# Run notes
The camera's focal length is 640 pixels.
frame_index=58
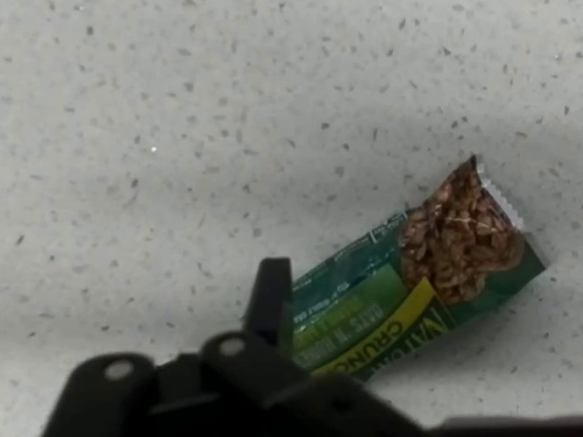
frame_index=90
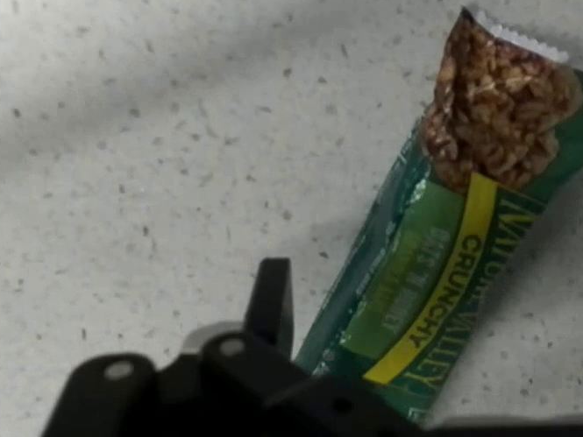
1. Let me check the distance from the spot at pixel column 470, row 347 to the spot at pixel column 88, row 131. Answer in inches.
5.2
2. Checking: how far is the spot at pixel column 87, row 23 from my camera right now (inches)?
6.8
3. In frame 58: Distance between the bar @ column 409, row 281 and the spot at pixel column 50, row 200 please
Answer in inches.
4.5
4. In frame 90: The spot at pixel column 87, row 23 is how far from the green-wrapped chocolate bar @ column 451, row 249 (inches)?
4.4
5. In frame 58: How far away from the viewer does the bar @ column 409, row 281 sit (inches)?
7.8
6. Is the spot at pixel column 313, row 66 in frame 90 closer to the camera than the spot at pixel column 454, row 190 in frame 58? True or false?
True.
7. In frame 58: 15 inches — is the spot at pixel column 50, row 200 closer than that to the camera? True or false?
True.
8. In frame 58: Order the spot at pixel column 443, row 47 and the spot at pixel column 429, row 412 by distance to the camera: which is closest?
spot at pixel column 443, row 47
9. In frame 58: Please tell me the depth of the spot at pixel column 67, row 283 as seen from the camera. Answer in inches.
8.4
